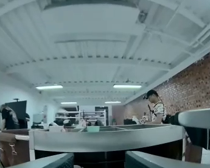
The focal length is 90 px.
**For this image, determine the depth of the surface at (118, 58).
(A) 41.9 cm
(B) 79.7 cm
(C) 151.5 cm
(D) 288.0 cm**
(D) 288.0 cm

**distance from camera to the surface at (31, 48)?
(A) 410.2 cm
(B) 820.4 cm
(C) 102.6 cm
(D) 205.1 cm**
(D) 205.1 cm

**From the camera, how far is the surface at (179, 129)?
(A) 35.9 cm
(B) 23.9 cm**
(A) 35.9 cm

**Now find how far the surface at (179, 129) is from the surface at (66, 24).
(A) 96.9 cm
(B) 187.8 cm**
(B) 187.8 cm

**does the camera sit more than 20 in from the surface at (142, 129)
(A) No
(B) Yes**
(A) No

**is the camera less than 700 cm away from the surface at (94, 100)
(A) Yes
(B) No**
(A) Yes

